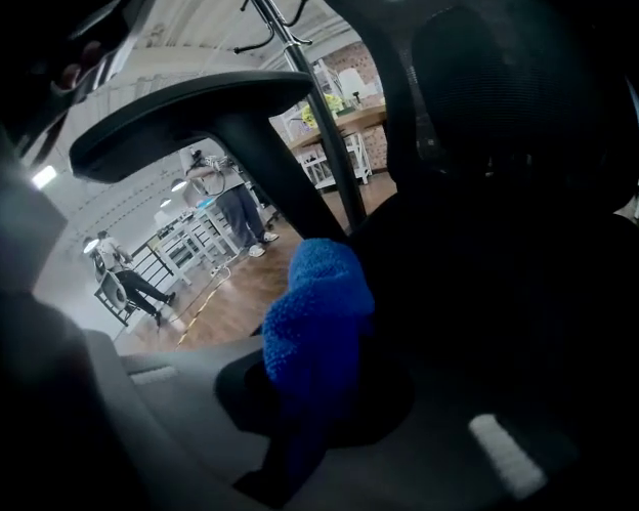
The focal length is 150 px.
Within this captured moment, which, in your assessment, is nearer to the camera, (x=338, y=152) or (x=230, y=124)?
(x=230, y=124)

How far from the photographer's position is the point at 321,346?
0.06m

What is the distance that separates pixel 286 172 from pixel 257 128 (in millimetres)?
55

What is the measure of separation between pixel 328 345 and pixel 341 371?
0.053 feet

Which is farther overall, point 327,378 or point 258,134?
point 258,134

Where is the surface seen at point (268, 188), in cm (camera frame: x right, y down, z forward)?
(-5.4, -7.1, 15.2)

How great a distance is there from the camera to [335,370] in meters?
0.06

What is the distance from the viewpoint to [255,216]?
165.2 cm

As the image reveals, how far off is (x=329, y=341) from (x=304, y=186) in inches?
6.50

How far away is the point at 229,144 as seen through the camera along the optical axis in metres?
0.11

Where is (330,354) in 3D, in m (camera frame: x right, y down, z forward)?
(0.005, 0.044, 0.062)

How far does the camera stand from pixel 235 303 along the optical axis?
1126 mm

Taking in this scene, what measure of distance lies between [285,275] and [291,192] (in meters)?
1.07

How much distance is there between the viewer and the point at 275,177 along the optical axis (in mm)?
151

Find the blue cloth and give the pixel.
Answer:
(317,321)

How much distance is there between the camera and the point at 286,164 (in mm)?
152

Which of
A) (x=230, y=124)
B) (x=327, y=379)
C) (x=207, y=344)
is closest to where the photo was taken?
(x=327, y=379)

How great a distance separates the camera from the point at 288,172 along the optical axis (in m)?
0.16
